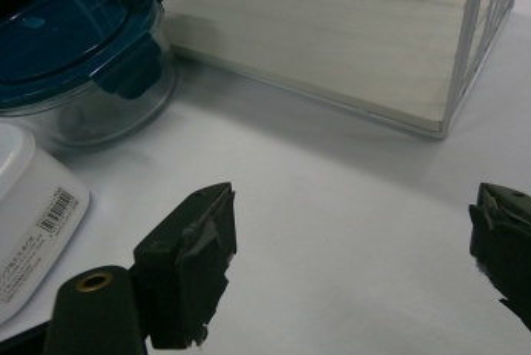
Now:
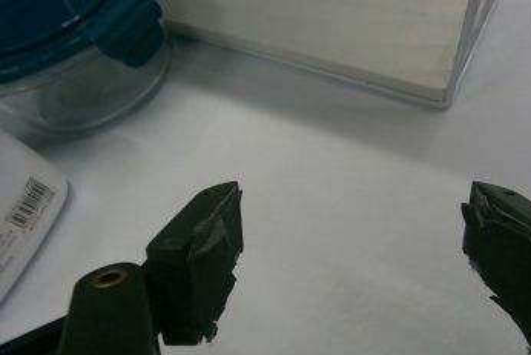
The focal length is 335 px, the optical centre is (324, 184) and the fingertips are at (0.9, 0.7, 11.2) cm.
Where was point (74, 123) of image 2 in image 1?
[91, 138]
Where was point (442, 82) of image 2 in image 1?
[438, 114]
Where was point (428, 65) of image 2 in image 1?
[426, 97]
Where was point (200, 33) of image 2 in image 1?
[205, 58]
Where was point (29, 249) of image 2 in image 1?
[55, 252]
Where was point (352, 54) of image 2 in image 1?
[352, 85]
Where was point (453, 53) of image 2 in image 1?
[448, 87]
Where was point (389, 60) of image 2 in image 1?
[388, 92]
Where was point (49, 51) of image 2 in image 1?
[69, 77]
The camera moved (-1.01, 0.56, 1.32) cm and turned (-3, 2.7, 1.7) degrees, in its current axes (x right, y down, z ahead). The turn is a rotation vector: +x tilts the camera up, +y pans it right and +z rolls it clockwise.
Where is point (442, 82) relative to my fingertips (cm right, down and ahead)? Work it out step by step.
Match in image 1: (438, 114)
Lens distortion: small
Without the rotation = (438, 114) rotated by (3, -2.7, -1.7) degrees = (420, 94)
Disparity in x = 420 − 442 = -22 px
Pixels from centre = 420 − 324 = 96 px
Depth = (focal length × move right − pixels from centre × move ahead) / disparity = (335 × (-1.01) − 96 × 1.32) / (-22) = (-338.35 − 126.72) / (-22) = -465.07 / (-22) = 21.1 cm
Right of the camera = (x − centre x) × depth / focal length = (442 − 324) × 21.1 / 335 = 7.4 cm
Down from the camera = (y − centre y) × depth / focal length = (82 − 184) × 21.1 / 335 = -6.4 cm
From the fingertips = (right, down, depth) − fingertips = (7.4, -6.4, 21.1) − (0.9, 0.7, 11.2) = (6.5, -7.1, 9.9) cm
Between the fingers? no
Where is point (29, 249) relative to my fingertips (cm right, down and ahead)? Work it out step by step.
Match in image 1: (55, 252)
Lens distortion: small
Without the rotation = (55, 252) rotated by (3, -2.7, -1.7) degrees = (33, 245)
Disparity in x = 33 − 29 = 4 px, too small to triangulate
Depth by eye ≈ 18.8 cm
Right of the camera ≈ -16.7 cm
Down from the camera ≈ 3.7 cm
From the fingertips = (right, down, depth) − fingertips = (-16.7, 3.7, 18.8) − (0.9, 0.7, 11.2) = (-17.6, 3.0, 7.6) cm
Between the fingers? no
